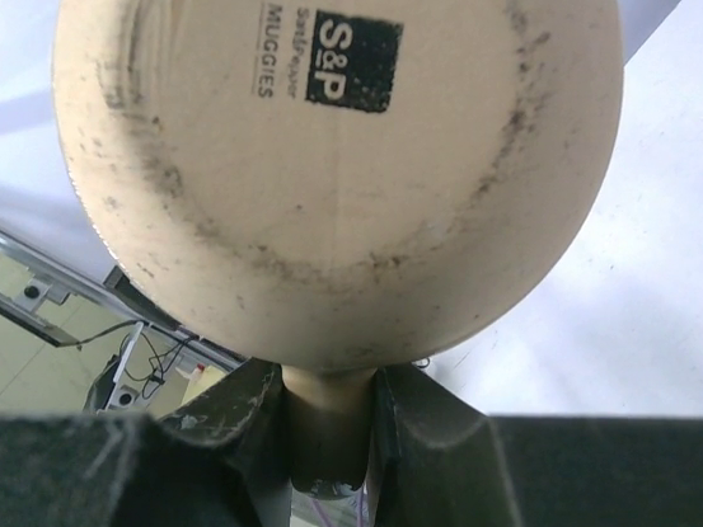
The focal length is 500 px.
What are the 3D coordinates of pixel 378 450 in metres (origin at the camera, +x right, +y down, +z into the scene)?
(0.005, 0.038, 0.101)

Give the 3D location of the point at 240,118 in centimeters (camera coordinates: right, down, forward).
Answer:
(-1.7, -2.2, 7.4)

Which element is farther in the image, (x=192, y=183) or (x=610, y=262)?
(x=610, y=262)

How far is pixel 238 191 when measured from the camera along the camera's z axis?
76mm

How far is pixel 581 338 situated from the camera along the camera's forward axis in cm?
51.7

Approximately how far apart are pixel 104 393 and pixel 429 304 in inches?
35.19

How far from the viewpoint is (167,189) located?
0.076 m

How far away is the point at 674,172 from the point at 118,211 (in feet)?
1.993

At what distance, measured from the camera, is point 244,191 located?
0.249ft

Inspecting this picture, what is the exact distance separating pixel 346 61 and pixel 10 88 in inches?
34.40

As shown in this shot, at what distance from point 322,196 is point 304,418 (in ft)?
0.188

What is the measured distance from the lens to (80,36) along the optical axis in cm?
7.3

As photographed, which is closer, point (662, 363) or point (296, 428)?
point (296, 428)

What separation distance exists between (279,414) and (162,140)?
2.22 inches

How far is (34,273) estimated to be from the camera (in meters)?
0.850

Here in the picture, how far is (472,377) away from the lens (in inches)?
24.93

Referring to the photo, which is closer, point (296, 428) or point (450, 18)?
point (450, 18)

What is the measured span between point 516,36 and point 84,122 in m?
0.067

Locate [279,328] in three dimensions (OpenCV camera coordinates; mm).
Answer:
(-12, 11, 84)

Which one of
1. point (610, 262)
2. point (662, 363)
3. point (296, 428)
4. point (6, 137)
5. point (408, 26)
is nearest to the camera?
point (408, 26)

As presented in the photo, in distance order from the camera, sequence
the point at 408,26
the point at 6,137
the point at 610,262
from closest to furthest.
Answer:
the point at 408,26, the point at 610,262, the point at 6,137

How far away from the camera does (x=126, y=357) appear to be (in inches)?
34.27

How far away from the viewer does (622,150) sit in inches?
25.12
